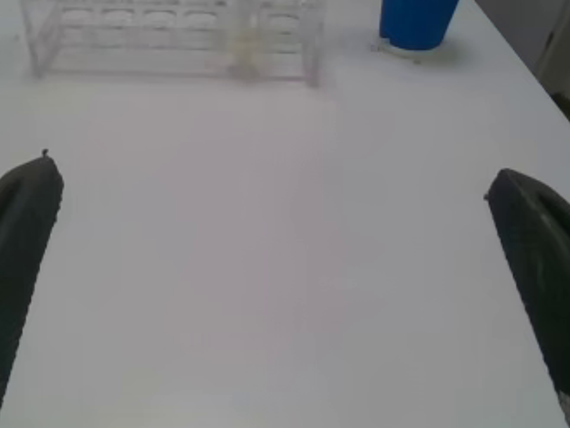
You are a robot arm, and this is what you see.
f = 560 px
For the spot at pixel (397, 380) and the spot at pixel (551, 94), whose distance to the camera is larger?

the spot at pixel (551, 94)

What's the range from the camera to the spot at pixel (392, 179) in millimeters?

393 millimeters

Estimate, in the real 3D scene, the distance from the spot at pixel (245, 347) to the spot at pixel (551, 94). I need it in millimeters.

1797 millimeters

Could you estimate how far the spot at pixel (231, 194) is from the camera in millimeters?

366 millimeters

